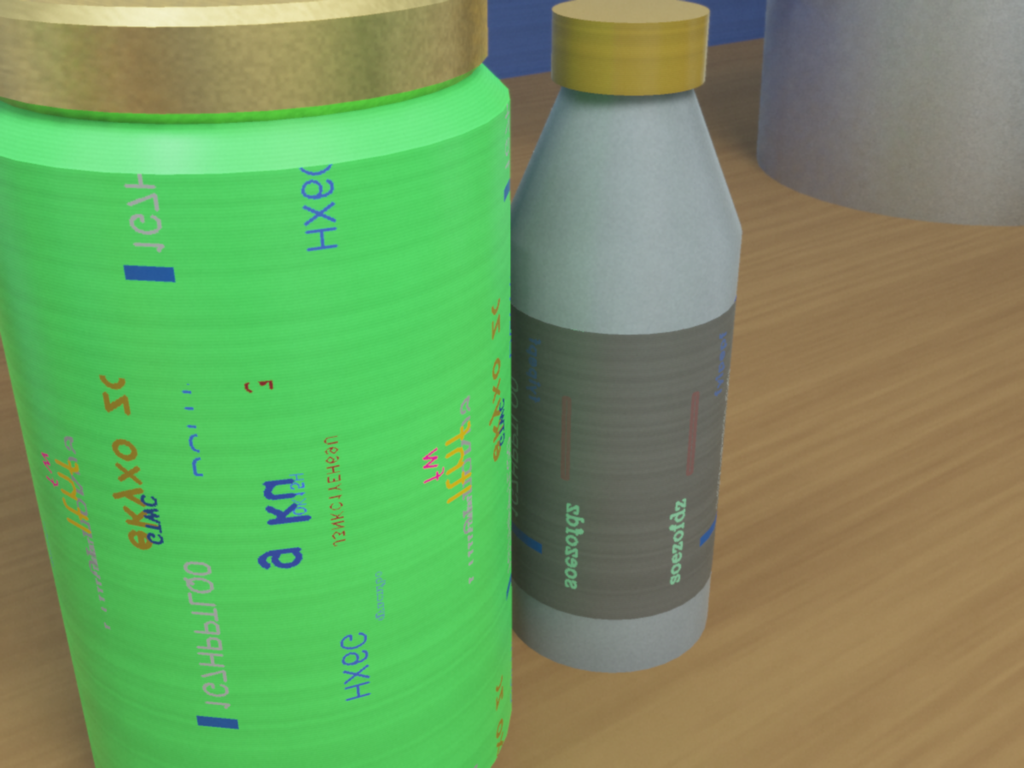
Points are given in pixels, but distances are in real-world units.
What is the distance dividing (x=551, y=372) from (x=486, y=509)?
4.2 cm

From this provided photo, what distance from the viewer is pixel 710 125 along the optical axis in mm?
705

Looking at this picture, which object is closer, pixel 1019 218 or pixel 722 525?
pixel 722 525

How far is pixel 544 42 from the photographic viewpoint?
33.00 inches

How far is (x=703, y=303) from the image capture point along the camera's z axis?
230 millimetres

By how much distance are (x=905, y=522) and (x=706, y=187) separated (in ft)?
0.46

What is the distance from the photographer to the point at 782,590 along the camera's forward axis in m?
0.29

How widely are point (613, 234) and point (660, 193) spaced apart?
0.01 meters

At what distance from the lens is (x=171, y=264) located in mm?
157

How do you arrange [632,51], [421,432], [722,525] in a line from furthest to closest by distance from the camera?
[722,525] → [632,51] → [421,432]

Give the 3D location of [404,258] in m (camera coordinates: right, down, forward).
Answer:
(-0.015, -0.018, 0.168)

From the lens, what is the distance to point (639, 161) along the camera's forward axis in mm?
219

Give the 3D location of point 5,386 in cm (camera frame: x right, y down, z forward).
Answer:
(-17.1, 0.1, 39.5)

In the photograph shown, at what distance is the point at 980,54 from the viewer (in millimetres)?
505

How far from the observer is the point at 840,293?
46.7 centimetres

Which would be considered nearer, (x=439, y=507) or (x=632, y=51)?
(x=439, y=507)

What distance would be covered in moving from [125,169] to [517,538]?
0.14m
